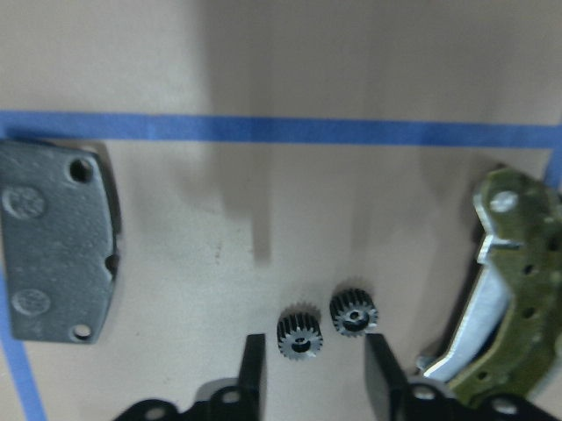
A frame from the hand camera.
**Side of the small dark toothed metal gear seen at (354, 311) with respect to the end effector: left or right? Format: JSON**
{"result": "right"}

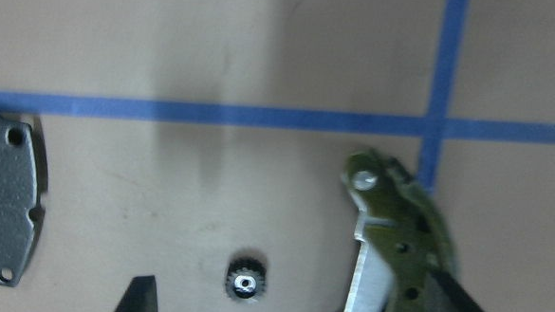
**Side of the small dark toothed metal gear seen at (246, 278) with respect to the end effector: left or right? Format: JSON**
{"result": "left"}

